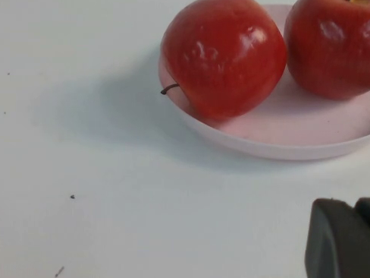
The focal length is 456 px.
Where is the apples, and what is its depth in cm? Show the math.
Position in the image: (223, 55)
Edge pixels: (191, 2), (259, 103)
Size in the image = sqrt((259 - 191)^2 + (103 - 2)^2) = 122 px
Real size ≈ 7.6 cm
Depth = focal length * real size / size in the image = 456 * 7.6 / 122 = 28.4 cm
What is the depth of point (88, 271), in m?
0.248
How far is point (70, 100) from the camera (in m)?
0.360
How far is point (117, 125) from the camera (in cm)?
33.4
